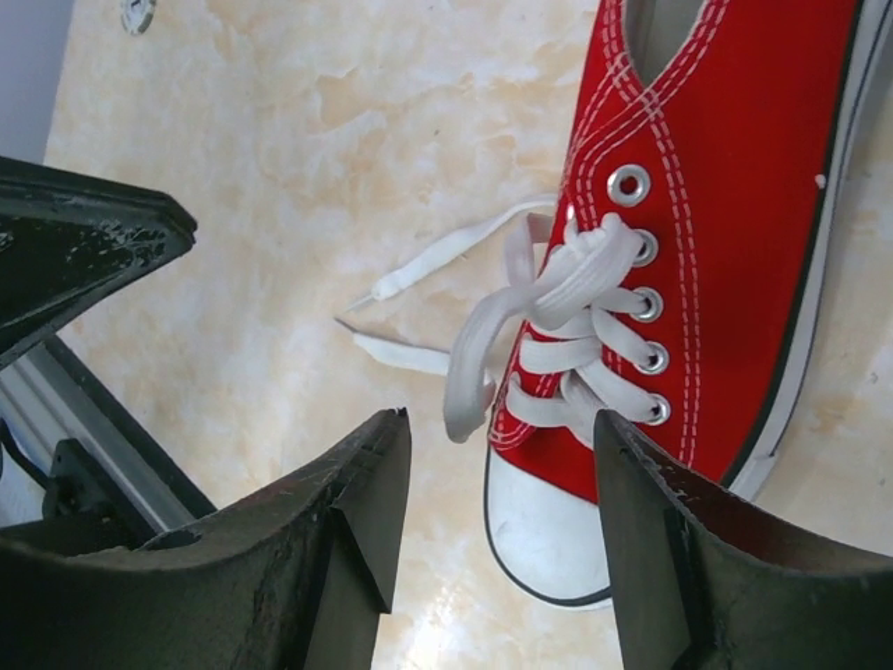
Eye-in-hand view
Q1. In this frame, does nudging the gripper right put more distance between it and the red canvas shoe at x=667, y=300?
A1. Nope

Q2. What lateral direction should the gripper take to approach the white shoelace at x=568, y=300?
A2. Right

